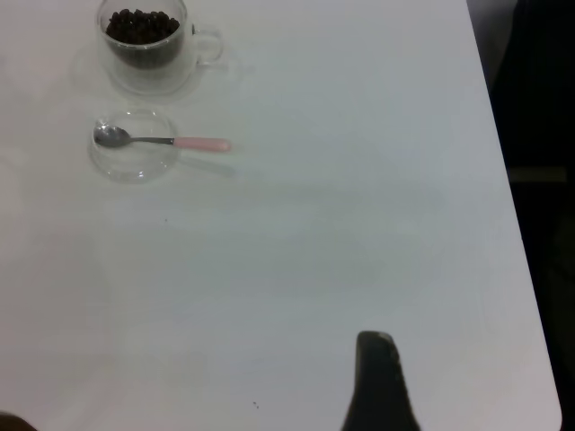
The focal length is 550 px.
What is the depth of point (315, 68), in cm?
61.0
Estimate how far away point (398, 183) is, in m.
0.545
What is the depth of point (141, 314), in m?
0.467
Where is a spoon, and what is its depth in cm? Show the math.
Pixel: (110, 136)
Opposite edges: (94, 134), (225, 151)
Apparent size = sqrt((225 - 94)**2 + (151 - 134)**2) = 132 px
Actual size ~ 13.2 cm
Depth = focal length * actual size / apparent size = 550 * 13.2 / 132 = 55.0 cm
